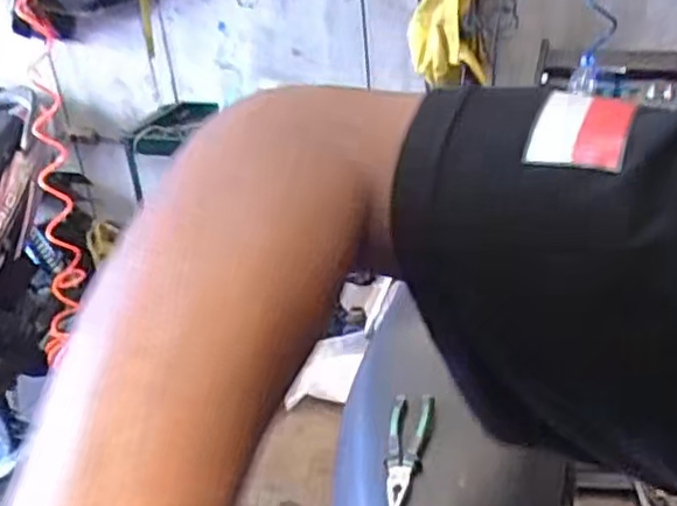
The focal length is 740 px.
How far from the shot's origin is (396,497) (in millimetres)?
852

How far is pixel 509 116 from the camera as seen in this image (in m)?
0.267

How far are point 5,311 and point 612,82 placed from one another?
1.869 m

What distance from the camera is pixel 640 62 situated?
6.469ft

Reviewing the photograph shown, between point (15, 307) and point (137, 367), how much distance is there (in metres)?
2.324

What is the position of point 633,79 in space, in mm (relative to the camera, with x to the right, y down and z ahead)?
(760, -447, 1890)

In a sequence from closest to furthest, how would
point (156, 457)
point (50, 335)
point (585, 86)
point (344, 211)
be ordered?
point (156, 457) → point (344, 211) → point (585, 86) → point (50, 335)

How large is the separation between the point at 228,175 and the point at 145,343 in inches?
2.97

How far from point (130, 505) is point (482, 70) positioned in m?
2.175

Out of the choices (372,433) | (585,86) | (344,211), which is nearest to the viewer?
(344,211)

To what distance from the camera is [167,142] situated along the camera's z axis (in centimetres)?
281.2

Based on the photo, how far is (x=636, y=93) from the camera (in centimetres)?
183.3

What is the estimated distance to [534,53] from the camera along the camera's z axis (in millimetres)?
1915

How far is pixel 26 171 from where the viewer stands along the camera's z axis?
250.9cm

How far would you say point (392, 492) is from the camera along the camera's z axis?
33.66 inches

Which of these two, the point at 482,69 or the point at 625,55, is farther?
the point at 482,69

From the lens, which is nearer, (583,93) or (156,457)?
(156,457)

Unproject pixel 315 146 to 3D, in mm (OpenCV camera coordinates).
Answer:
(-8, -37, 256)

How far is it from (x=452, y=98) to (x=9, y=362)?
232.2 centimetres

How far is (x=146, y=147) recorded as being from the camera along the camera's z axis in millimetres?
2776

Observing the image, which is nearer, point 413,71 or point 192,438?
point 192,438

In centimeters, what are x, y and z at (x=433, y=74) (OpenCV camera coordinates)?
(31.2, -58.7, 241.7)

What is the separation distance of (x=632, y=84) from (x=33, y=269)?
1.916m
